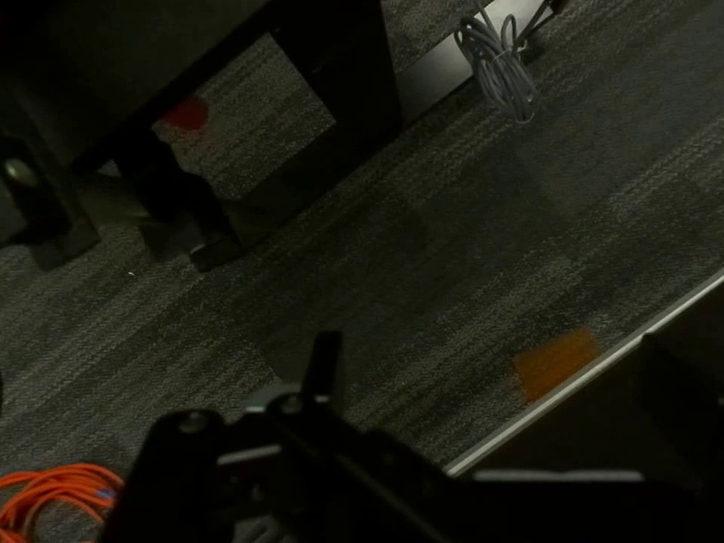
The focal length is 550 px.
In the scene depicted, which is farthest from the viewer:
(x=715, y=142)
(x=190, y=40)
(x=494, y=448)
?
(x=715, y=142)

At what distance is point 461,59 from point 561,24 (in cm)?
17.3

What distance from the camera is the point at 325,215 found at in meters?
0.915

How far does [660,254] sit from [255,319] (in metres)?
0.664

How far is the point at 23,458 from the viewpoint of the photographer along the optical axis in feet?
3.358

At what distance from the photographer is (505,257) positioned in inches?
34.65

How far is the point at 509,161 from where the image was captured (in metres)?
0.866

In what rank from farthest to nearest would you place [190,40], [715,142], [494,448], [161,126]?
1. [161,126]
2. [715,142]
3. [494,448]
4. [190,40]

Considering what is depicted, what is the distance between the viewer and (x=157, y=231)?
221 mm

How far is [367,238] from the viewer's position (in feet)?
2.984

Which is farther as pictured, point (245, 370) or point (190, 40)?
point (245, 370)

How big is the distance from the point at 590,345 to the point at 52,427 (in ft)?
3.091

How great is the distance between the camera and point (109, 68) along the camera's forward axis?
0.562 ft

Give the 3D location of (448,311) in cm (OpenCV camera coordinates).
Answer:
(14.2, 6.5, 90.1)

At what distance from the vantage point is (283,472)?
114 mm

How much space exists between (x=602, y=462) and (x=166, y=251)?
47.1 centimetres

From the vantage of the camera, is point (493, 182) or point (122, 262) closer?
point (493, 182)

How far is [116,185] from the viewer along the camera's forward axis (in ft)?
0.641

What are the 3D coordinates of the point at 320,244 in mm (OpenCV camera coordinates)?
(-69, -44, 921)

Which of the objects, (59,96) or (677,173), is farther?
(677,173)

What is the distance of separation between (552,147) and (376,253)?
0.325m

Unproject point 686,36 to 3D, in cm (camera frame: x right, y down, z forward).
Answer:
(49.1, -35.5, 81.6)

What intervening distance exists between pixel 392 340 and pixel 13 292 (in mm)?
670
